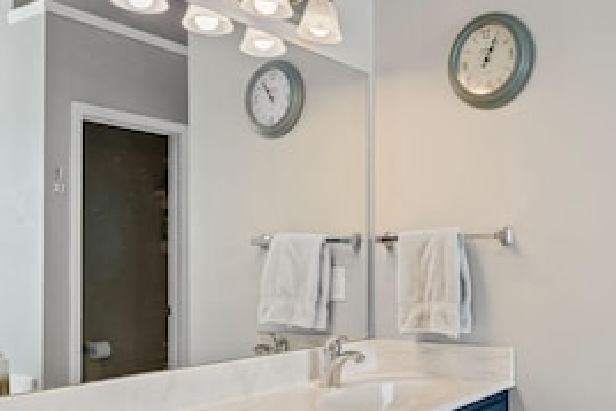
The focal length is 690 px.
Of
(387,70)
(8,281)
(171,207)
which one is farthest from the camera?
(387,70)

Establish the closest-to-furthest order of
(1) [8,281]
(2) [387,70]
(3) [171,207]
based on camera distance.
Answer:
(1) [8,281] < (3) [171,207] < (2) [387,70]

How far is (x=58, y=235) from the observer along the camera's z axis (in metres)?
1.72

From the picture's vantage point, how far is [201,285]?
2.01m

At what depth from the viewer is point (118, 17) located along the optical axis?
1.90 meters

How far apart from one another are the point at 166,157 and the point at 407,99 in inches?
34.3

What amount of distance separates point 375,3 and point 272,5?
1.86ft

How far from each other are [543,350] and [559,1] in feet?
3.56

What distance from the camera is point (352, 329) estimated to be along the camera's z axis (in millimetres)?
2393

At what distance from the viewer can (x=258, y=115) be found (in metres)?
2.20

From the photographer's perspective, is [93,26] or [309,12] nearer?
[93,26]

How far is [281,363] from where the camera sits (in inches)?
85.0

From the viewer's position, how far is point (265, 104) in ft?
7.31

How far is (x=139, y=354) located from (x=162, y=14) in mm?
876

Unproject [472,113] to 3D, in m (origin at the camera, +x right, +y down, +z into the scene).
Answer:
(0.54, -0.30, 2.23)

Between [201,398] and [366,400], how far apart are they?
0.49 meters

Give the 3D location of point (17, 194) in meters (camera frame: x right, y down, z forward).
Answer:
(-0.59, -0.01, 1.66)

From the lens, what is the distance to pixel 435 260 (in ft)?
7.16

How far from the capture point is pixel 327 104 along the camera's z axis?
2387mm

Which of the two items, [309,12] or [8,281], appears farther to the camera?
[309,12]

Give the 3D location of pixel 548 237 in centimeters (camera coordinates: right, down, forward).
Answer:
(74, 10, 202)

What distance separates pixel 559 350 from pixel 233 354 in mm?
975

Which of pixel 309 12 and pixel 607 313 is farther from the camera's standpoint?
pixel 309 12
